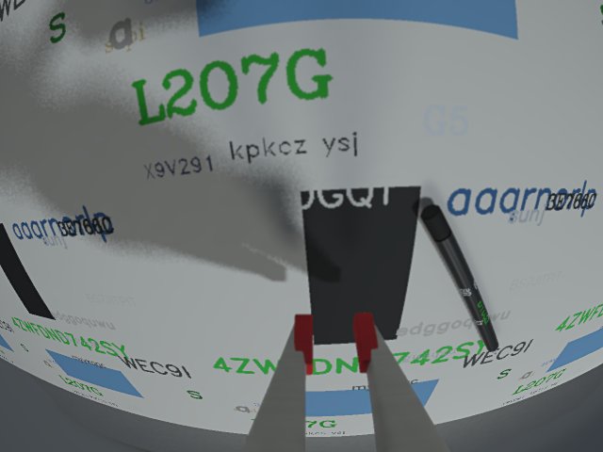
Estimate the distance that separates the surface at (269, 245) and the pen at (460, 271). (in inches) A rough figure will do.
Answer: The distance of the surface at (269, 245) from the pen at (460, 271) is about 3 inches.
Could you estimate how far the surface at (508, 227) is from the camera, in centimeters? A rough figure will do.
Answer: Measured from the camera, the surface at (508, 227) is 10 centimeters away.
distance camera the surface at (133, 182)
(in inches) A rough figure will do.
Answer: The surface at (133, 182) sits 4 inches from the camera.
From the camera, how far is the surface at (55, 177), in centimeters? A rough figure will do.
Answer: The estimated depth of the surface at (55, 177) from the camera is 10 centimeters.
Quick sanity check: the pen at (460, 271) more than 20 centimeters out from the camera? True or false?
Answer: false
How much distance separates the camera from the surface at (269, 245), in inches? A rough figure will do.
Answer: The distance from the camera to the surface at (269, 245) is 4 inches.
